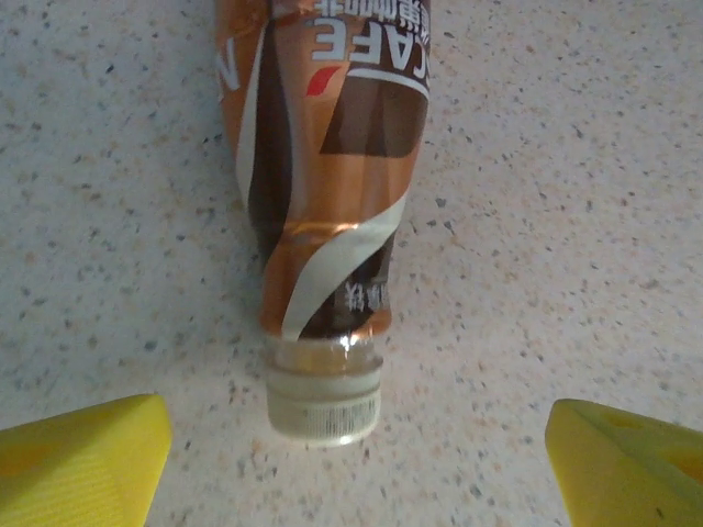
Question: Using the usual image convention with the origin at the top-left corner, which has a greater row index: the yellow cap @ column 315, row 411 or the brown-and-orange Nescafe bottle @ column 323, row 77?
Answer: the yellow cap

Question: If you read the image row by row starting at the bottom edge, which of the brown-and-orange Nescafe bottle @ column 323, row 77 or the yellow cap @ column 315, row 411 comes up first?
Answer: the yellow cap

